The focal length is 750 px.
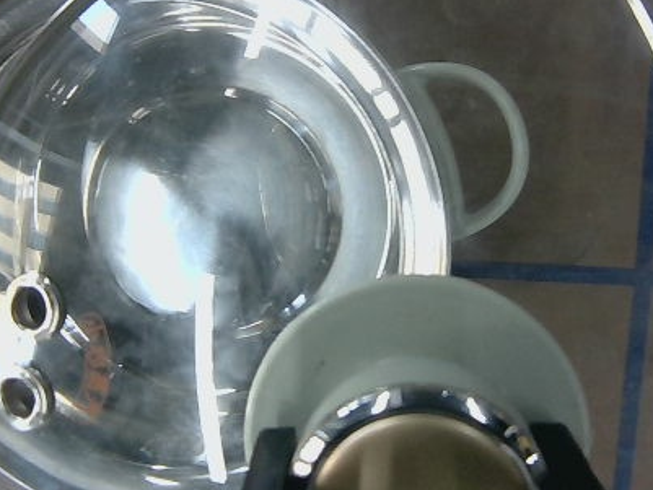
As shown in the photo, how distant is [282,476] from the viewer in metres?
0.136

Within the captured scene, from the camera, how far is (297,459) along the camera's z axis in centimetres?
13.6

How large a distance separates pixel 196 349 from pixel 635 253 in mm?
268

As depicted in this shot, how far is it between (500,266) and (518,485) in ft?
0.965

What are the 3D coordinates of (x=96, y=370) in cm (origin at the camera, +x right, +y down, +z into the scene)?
(-6.7, 3.6, 22.7)

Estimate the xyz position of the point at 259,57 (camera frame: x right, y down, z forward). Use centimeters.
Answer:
(-2.0, -5.7, 22.5)

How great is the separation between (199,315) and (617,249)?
0.258m

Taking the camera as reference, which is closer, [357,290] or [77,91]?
[357,290]

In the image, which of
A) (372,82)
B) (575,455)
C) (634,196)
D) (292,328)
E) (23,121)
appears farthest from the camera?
(634,196)

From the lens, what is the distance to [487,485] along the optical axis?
0.128m

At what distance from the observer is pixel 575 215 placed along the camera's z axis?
15.87 inches

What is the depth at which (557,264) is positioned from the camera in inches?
16.14

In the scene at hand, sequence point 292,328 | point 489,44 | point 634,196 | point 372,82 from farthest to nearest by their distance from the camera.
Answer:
1. point 634,196
2. point 489,44
3. point 372,82
4. point 292,328

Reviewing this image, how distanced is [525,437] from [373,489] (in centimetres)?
2.8

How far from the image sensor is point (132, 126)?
22.6 cm

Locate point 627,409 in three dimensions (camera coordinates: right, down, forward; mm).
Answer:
(167, 91, 419)

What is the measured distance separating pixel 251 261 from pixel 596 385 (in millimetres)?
254

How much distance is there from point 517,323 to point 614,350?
29.3 cm

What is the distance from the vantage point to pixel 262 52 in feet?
0.735

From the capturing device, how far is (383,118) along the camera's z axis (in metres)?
0.242

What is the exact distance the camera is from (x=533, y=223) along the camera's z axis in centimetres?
40.7

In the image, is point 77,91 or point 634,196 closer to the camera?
point 77,91

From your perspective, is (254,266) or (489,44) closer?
(254,266)
